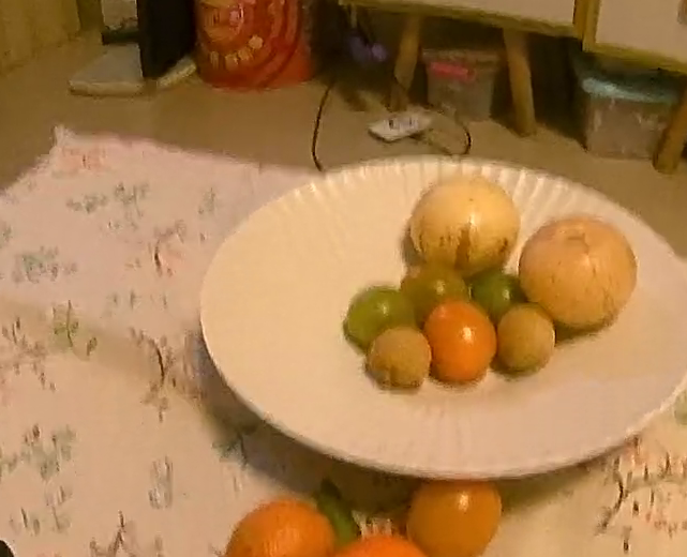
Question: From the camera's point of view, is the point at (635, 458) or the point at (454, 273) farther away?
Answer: The point at (454, 273)

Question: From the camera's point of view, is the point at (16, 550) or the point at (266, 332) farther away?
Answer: The point at (266, 332)

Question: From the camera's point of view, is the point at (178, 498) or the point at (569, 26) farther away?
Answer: The point at (569, 26)

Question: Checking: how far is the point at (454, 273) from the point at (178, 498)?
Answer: 15.6 centimeters

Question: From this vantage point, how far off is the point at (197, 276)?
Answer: 41.0 centimeters

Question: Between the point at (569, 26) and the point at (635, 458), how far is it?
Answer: 92.1 centimeters

